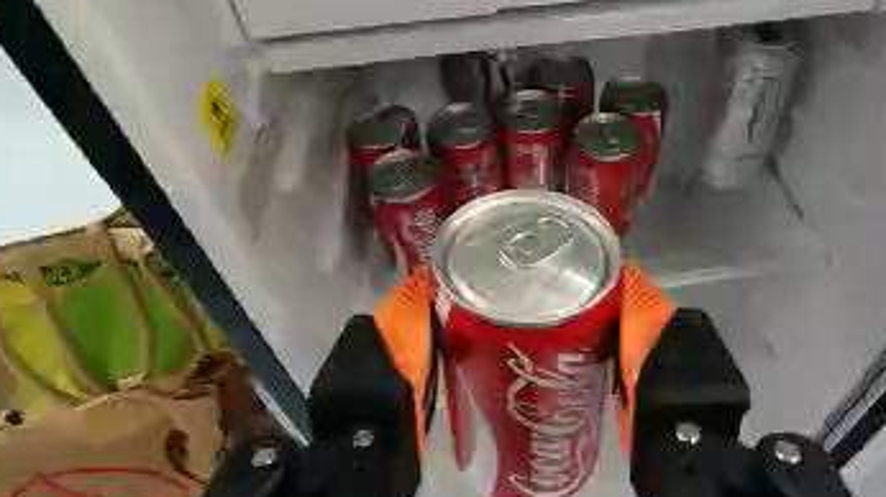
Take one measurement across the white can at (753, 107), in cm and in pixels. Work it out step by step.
Actual span ~ 5.7 cm
Edges: (714, 101), (784, 113)
Apparent span = sqrt((784 - 714)**2 + (113 - 101)**2) = 71 px
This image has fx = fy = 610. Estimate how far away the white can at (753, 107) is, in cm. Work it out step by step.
Distance = focal length * actual span / apparent span = 610 * 5.7 / 71 = 49.0 cm
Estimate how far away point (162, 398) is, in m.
0.53
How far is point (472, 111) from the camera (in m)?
0.50
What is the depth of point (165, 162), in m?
0.25
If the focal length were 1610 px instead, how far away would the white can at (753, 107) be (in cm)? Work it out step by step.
Distance = focal length * actual span / apparent span = 1610 * 5.7 / 71 = 129.3 cm
